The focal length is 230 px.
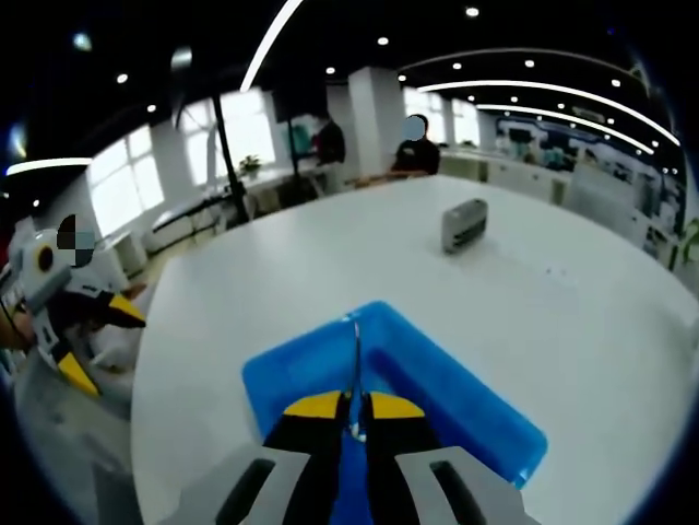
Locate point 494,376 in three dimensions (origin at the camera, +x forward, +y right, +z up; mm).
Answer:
(162, 124, -86)

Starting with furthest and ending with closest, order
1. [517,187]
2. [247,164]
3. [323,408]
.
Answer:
[247,164] → [517,187] → [323,408]

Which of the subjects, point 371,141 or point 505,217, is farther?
point 371,141

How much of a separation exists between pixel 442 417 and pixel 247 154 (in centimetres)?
418.3

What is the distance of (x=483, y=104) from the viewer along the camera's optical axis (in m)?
4.055

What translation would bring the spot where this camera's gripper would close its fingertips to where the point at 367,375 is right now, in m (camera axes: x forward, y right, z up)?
(0.059, 0.008, -0.020)

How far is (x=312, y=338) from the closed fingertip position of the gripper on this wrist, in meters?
0.056

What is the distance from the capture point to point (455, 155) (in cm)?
254.3

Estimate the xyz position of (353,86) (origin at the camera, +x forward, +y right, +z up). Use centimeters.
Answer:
(281.3, 0.7, 314.2)

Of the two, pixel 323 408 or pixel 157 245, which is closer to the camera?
pixel 323 408

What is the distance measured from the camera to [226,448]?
0.425 ft

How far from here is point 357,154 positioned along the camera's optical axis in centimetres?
394.8

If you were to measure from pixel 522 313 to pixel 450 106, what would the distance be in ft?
20.476

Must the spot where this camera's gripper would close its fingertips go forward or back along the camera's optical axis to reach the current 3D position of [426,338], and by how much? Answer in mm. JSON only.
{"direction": "forward", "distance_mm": 22}

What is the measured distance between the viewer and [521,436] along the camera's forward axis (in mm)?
79

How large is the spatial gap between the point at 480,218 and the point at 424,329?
0.240 meters

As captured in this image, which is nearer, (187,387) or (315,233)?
(187,387)

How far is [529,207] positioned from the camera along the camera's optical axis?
534mm

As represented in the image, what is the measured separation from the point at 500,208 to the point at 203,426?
0.738 m

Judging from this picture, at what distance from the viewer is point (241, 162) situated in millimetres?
2463

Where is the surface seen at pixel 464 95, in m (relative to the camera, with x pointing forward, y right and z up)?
(3.928, 2.819, 4.627)

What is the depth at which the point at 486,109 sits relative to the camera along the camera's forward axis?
4221 millimetres

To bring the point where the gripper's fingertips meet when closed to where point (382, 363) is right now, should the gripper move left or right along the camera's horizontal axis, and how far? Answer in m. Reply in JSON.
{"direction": "right", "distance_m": 0.022}

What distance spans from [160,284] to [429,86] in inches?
227.67

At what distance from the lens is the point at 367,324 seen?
0.606ft

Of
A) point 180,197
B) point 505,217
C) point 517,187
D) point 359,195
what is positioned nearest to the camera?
point 505,217

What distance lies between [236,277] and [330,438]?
1.197ft
